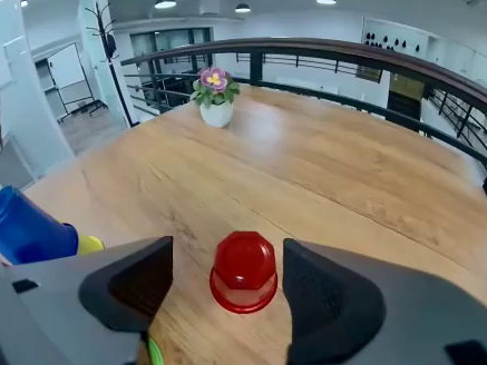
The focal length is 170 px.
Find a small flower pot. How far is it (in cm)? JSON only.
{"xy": [217, 116], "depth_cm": 41.1}
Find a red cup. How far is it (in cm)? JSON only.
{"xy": [244, 282], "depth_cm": 10.4}
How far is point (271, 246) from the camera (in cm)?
12.4
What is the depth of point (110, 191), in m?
0.281
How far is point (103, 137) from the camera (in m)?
2.239
